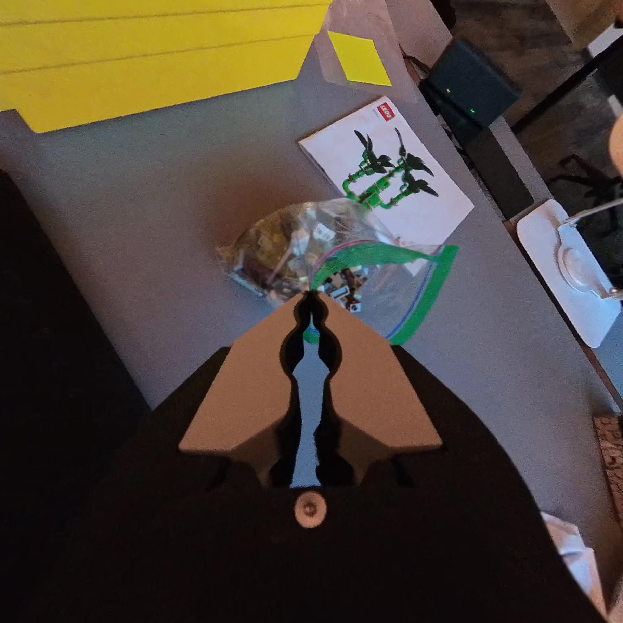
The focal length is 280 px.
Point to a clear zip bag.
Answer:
(306, 245)

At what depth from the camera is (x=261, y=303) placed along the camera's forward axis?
9.68 inches

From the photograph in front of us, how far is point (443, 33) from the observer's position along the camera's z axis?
495 mm

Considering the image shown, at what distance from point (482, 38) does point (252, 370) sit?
3.346 meters

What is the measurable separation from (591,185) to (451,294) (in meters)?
2.522

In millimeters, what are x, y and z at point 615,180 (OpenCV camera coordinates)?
(2046, -876, 1855)

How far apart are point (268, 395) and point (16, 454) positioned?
17.5 centimetres

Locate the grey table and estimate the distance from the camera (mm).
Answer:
[146, 202], 233 mm

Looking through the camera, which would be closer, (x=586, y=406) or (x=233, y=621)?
(x=233, y=621)

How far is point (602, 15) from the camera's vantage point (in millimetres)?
3066

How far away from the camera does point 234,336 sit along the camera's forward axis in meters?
0.230

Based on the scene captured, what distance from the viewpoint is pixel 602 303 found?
0.451 meters

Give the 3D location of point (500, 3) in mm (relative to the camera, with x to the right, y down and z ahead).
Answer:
(1704, -2769, 2541)

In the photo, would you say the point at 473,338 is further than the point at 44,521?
Yes

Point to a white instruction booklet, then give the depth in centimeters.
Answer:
[388,170], 34.9 centimeters

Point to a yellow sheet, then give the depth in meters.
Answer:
(360, 60), 0.388 meters

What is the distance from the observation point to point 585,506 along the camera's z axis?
32.2 cm

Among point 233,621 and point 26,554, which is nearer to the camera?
point 233,621

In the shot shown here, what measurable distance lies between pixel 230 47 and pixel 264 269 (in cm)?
20.9

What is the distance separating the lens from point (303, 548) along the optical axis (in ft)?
0.146

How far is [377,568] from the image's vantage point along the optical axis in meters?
0.042
